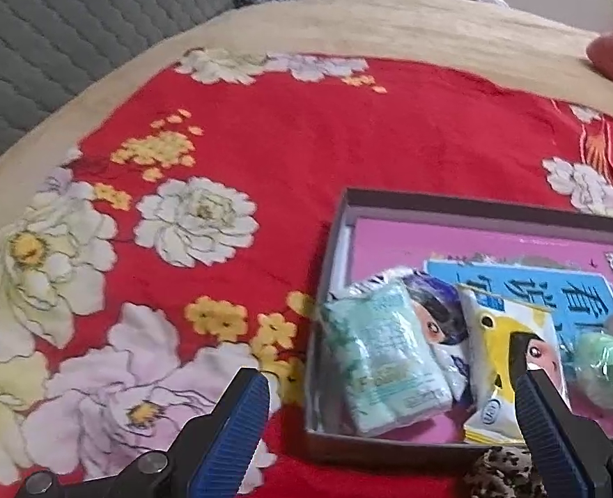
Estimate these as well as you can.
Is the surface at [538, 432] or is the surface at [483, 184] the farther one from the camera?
the surface at [483, 184]
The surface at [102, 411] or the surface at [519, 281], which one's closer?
the surface at [102, 411]
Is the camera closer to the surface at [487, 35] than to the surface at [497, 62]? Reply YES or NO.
NO
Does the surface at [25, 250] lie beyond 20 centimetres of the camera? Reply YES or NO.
YES
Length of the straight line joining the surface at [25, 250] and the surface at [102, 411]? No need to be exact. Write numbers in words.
seventeen centimetres
